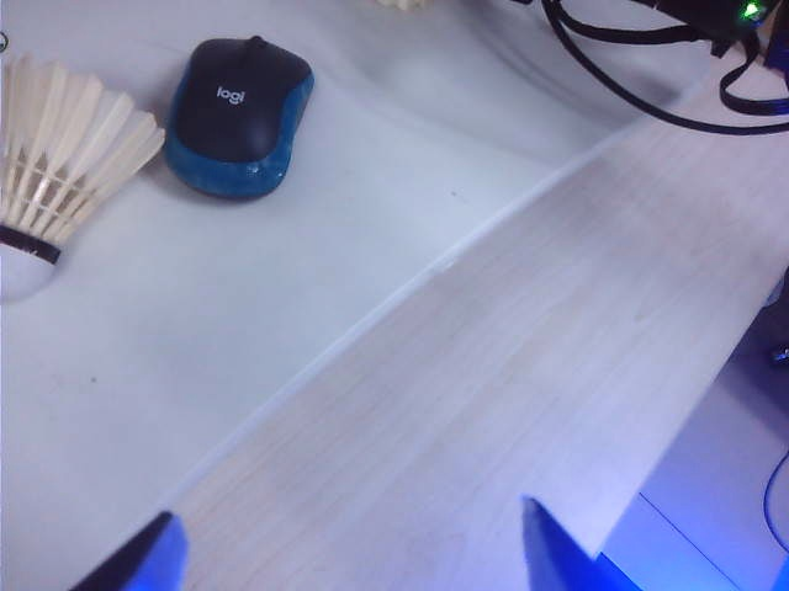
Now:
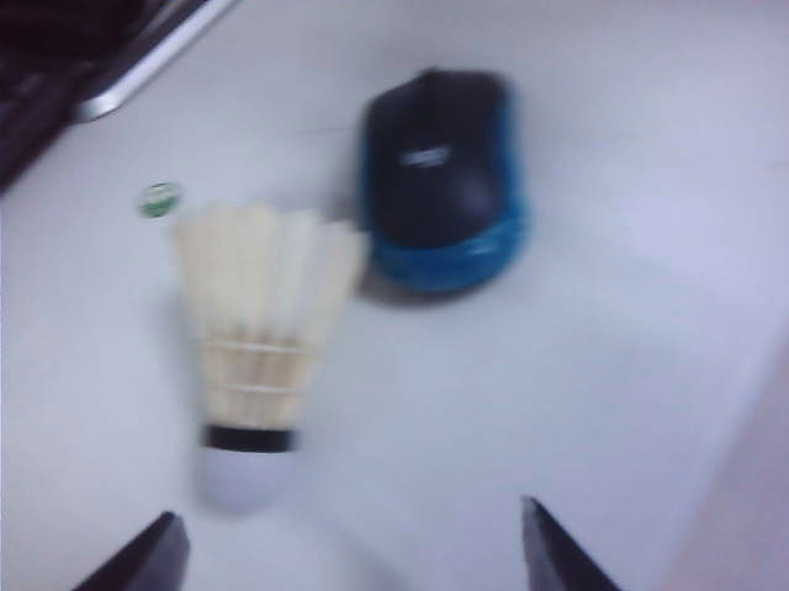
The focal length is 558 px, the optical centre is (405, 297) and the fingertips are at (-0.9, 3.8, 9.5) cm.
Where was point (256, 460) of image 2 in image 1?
[30, 260]
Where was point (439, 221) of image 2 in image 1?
[225, 143]
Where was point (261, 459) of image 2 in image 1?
[35, 262]
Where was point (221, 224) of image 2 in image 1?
[55, 79]
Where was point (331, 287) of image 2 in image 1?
[124, 156]
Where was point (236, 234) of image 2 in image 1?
[64, 90]
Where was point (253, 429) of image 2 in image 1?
[34, 237]
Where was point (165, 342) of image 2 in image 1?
out of view
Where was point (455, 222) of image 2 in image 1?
[237, 149]
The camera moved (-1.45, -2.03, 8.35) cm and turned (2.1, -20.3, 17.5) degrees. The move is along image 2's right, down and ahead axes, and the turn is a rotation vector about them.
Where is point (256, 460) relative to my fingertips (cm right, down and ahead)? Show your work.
In image 1: (30, 260)
Lens distortion: small
Corrected for the turn = (30, 260) rotated by (-2.1, 20.3, -17.5) degrees = (275, 355)
Disparity in y = 355 - 460 = -105 px
Pixels from centre = 355 - 297 = 58 px
Depth = (focal length * move down - pixels from centre * move ahead) / disparity = (558 * (-2.03) - 58 * 8.35) / (-105) = (-1132.74 - 484.3) / (-105) = -1617.04 / (-105) = 15.4 cm
Right of the camera = (x - centre x) * depth / focal length = (256 - 405) * 15.4 / 558 = -4.1 cm
Down from the camera = (y - centre y) * depth / focal length = (460 - 297) * 15.4 / 558 = 4.5 cm
From the fingertips = (right, down, depth) - fingertips = (-4.1, 4.5, 15.4) - (-0.9, 3.8, 9.5) = (-3.2, 0.7, 5.9) cm
Would closing now pinch that exact spot? no
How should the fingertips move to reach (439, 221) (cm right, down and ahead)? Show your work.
In image 1: (225, 143)
Lens distortion: small
Corrected for the turn = (225, 143) rotated by (-2.1, 20.3, -17.5) degrees = (394, 201)
Disparity in x = 394 - 439 = -45 px
Pixels from centre = 394 - 405 = -11 px
Depth = (focal length * move right - pixels from centre * move ahead) / disparity = (558 * (-1.45) - (-11) * 8.35) / (-45) = (-809.1 - (-91.85)) / (-45) = -717.25 / (-45) = 15.9 cm
Right of the camera = (x - centre x) * depth / focal length = (439 - 405) * 15.9 / 558 = 1.0 cm
Down from the camera = (y - centre y) * depth / focal length = (221 - 297) * 15.9 / 558 = -2.2 cm
From the fingertips = (right, down, depth) - fingertips = (1.0, -2.2, 15.9) - (-0.9, 3.8, 9.5) = (1.9, -6.0, 6.4) cm
Would closing now pinch that exact spot? no
